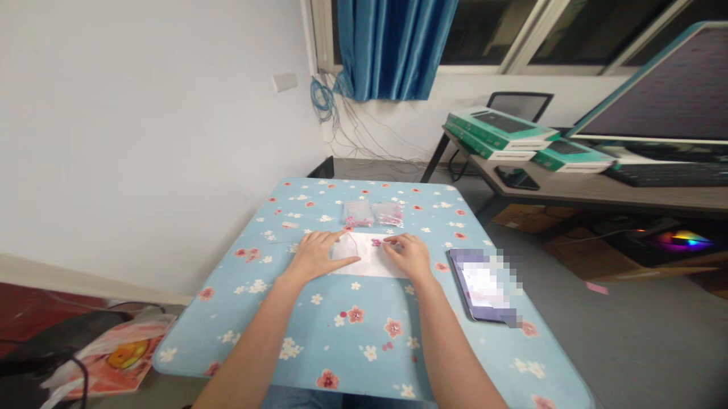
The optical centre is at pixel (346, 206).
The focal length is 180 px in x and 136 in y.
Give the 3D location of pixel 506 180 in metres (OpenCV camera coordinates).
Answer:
(0.461, -0.099, 0.525)

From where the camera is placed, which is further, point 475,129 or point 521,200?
point 475,129

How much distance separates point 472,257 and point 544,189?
34.7 centimetres

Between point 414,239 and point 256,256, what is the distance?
34.0 centimetres

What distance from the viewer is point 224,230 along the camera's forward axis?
678 millimetres

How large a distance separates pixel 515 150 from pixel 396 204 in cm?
51.0

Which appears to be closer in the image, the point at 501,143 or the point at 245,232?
the point at 245,232

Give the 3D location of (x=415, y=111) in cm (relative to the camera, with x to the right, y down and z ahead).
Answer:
(63.0, -116.9, 168.0)

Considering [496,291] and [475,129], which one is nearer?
[496,291]

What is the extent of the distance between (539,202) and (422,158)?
1.72m

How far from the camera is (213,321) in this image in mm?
295

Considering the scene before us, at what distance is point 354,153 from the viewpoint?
2.08 metres

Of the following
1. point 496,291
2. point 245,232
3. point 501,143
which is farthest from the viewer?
point 501,143

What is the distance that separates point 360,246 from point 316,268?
13.2 centimetres

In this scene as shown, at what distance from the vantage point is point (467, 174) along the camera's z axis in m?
1.56

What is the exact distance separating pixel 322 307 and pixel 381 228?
252 mm

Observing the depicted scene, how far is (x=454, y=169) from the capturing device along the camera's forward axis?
1.89 metres

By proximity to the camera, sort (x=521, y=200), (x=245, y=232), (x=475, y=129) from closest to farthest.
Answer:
(x=245, y=232) → (x=521, y=200) → (x=475, y=129)

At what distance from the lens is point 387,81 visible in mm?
1409

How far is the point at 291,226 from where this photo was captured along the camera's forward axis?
0.47 metres

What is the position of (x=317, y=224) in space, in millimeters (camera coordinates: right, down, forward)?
(-79, 66, 475)

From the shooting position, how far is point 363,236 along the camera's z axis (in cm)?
43.2

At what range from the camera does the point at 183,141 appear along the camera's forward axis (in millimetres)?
580
